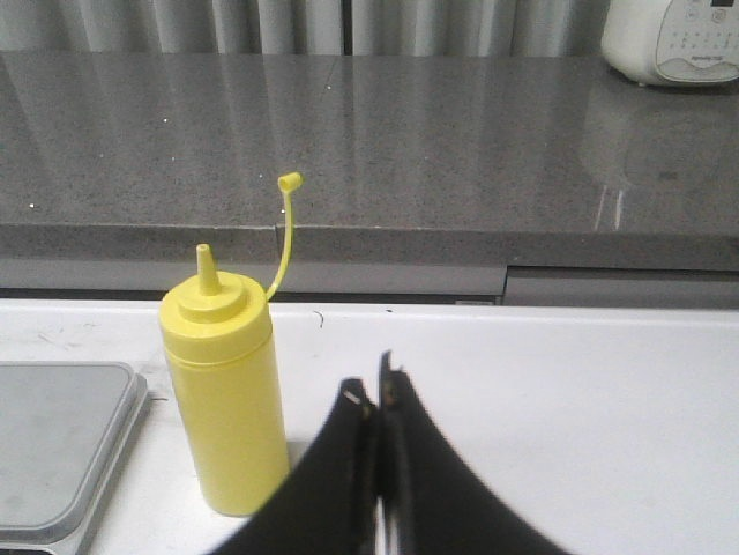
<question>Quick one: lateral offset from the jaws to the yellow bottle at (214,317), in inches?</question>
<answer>Something like 3.4 in to the left.</answer>
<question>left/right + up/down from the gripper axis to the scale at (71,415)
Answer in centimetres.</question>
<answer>Move the gripper 21.8 cm to the left and 17.7 cm down.</answer>
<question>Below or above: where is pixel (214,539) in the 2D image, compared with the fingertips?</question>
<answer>In the 2D image, pixel (214,539) is below the fingertips.</answer>
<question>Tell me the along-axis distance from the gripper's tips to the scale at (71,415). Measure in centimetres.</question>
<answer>25.0 cm ahead.</answer>
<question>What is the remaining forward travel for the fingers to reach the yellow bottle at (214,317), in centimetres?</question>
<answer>The yellow bottle at (214,317) is 17.9 cm ahead.</answer>
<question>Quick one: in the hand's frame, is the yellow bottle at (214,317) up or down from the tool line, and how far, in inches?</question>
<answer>It's 2.5 in down.</answer>
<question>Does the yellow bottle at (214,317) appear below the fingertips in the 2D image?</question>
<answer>No.</answer>
